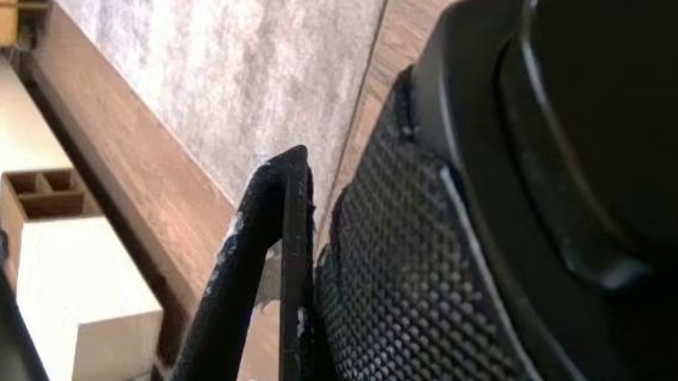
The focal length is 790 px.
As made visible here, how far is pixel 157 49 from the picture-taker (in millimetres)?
2790

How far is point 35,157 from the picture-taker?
336.3 centimetres

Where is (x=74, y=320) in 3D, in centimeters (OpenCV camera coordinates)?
(-88.6, 43.5, 260.0)

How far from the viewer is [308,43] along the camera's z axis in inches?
81.00

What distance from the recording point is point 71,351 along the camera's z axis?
265.1cm

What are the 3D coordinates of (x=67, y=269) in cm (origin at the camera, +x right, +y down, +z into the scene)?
(-97.9, 28.4, 280.0)

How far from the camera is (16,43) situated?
12.725 feet

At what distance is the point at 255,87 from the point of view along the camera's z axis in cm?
228.4

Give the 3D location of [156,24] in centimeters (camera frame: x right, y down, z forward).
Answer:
(-64.6, -58.2, 277.1)

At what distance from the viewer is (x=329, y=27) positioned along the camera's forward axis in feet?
6.512

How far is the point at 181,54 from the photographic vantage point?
8.649 ft

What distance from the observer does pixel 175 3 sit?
2635mm
